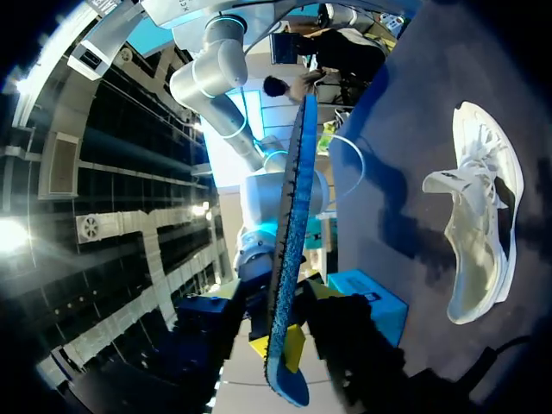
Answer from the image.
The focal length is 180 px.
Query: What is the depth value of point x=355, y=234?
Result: 0.72 metres
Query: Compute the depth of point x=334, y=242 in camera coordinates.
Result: 1.89 metres
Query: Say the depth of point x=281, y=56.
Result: 1.77 metres
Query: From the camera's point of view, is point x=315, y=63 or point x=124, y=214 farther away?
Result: point x=124, y=214
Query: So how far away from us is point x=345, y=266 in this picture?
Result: 0.87 metres
